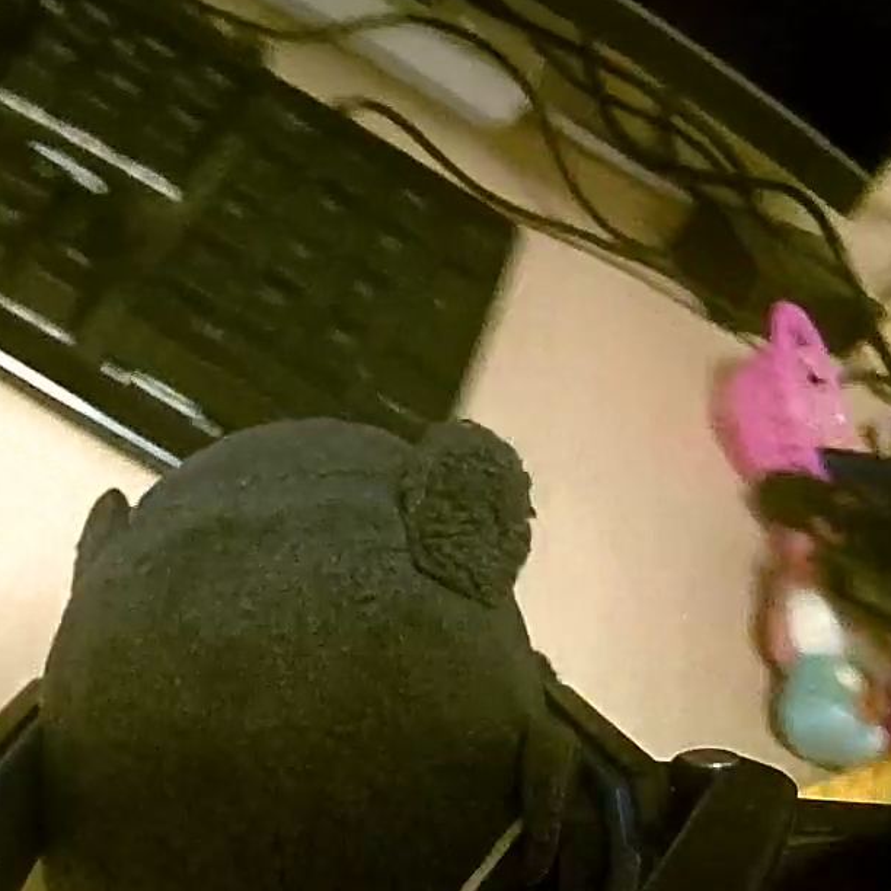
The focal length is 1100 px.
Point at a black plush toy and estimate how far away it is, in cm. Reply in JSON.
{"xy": [297, 693], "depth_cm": 10.6}
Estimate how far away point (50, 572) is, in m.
0.223
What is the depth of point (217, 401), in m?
0.238
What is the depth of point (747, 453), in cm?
36.9
